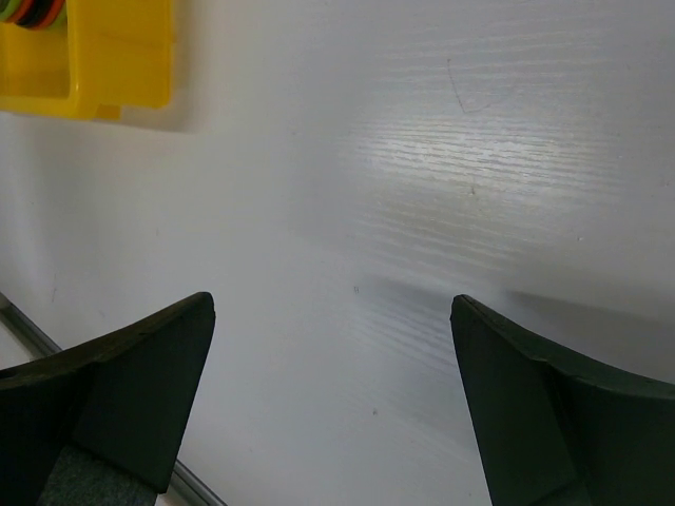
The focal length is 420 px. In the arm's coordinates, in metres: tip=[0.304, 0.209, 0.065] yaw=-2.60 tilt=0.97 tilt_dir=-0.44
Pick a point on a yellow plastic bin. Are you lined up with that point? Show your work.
Yellow plastic bin: pixel (92, 65)
Going straight down, the gripper lands at: (399, 284)
Error right in the picture ≈ -0.165 m
Error up in the picture ≈ 0.112 m
Picture right, in the arm's axes = (cos(yaw), sin(yaw)) = (cos(-2.60), sin(-2.60)) = (-0.857, -0.516)
Picture up, in the arm's axes = (-sin(yaw), cos(yaw)) = (0.516, -0.857)
Move = error right × picture right + error up × picture up = -0.165 × (-0.857, -0.516) + 0.112 × (0.516, -0.857) = (0.199, -0.011) m
New position = tip + move = (0.304, 0.209) + (0.199, -0.011) = (0.503, 0.198) m
Length of the move = √(0.199² + (-0.011)²) = 0.199 m
Lined up (within 0.02 m)? 0.199 ≥ 0.02, so no
